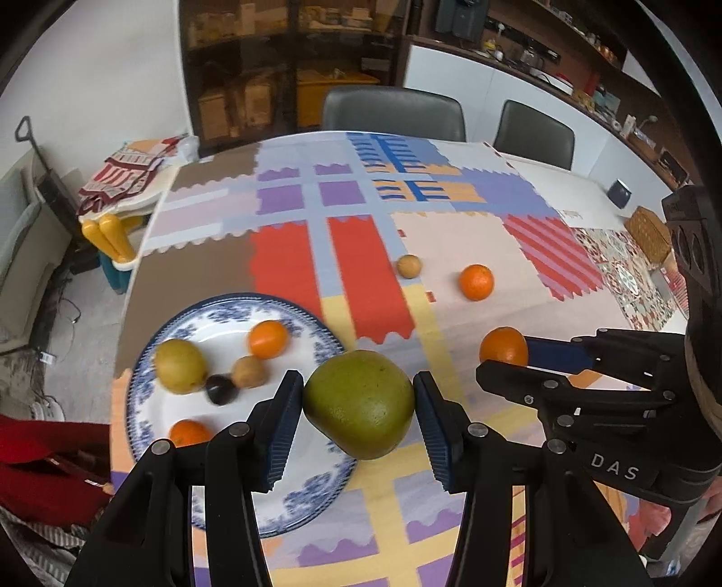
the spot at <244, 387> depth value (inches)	8.0
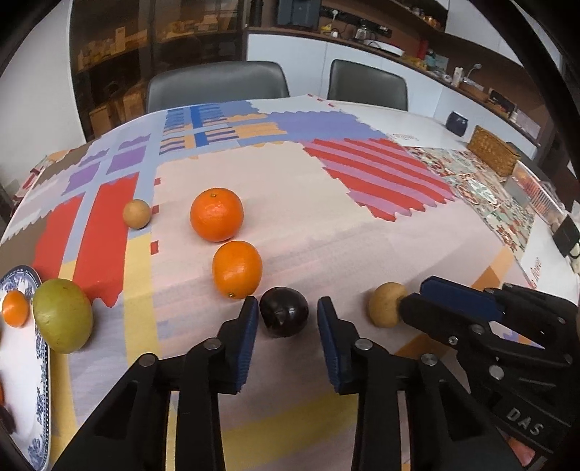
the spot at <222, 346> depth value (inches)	3.0
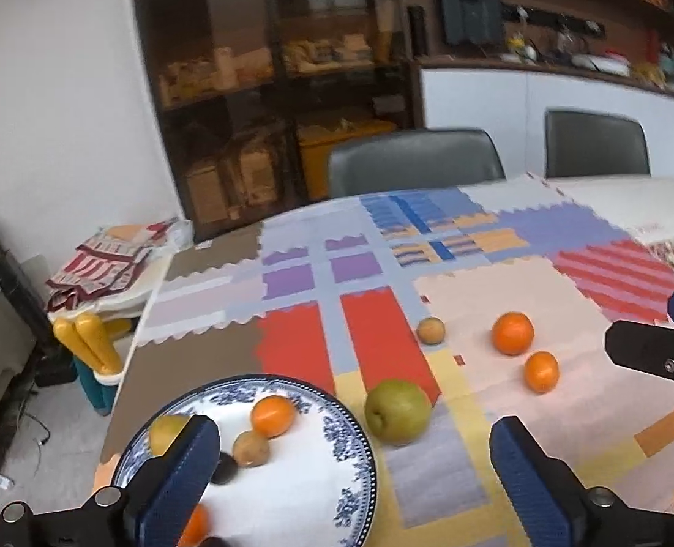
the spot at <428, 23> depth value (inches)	49.4
